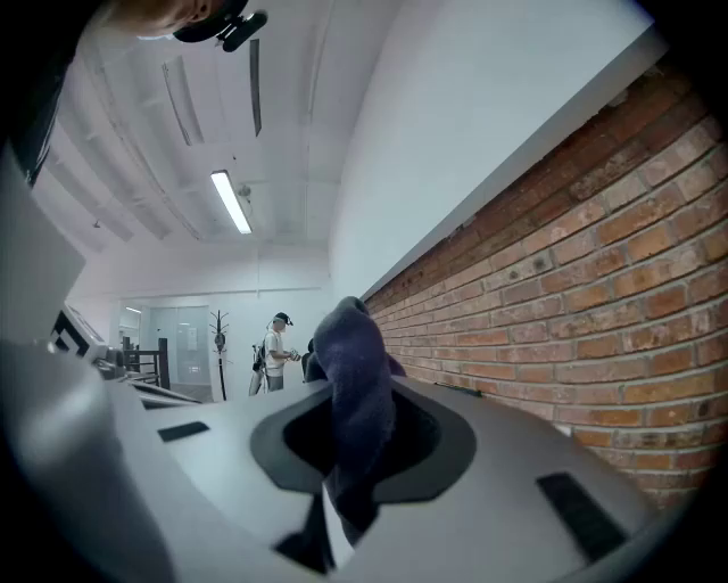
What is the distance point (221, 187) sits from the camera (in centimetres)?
145.6

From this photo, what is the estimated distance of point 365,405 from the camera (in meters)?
0.080

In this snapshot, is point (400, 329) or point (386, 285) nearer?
point (400, 329)

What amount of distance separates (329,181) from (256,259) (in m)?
2.192

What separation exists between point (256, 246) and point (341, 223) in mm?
2272

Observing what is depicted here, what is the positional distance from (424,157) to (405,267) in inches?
21.22

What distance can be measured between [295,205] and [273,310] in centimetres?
193.1

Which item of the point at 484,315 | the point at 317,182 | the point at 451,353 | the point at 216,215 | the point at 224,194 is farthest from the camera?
the point at 216,215

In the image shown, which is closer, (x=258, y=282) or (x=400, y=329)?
(x=400, y=329)

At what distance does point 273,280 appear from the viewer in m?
3.156

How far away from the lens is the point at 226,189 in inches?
60.03

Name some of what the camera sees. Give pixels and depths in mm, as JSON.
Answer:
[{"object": "cloth", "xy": [354, 393], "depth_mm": 80}]

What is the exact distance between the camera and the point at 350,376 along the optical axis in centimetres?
7.9

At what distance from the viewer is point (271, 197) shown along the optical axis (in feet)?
7.134

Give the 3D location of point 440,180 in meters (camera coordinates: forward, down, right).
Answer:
(0.494, -0.372, 0.245)

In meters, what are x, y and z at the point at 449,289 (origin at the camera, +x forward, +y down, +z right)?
(0.693, -0.006, 0.350)

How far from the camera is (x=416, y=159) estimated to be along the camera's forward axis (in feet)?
1.951

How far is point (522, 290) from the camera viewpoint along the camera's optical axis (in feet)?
1.304
